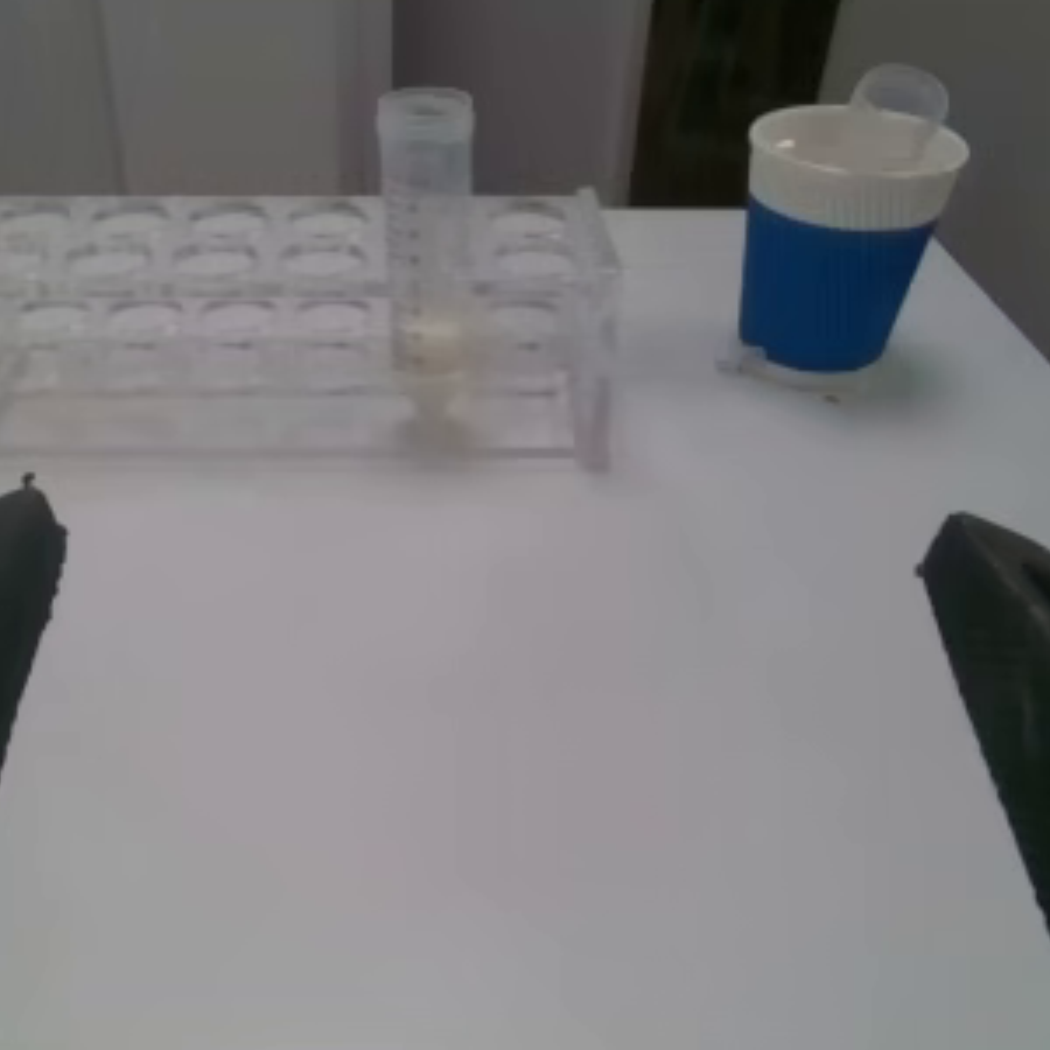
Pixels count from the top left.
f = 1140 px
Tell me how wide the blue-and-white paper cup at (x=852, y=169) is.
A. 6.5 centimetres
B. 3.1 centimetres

A

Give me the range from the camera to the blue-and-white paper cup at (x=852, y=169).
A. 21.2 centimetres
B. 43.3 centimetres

B

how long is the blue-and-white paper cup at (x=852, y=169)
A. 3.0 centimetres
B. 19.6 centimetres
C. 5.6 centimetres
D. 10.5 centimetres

D

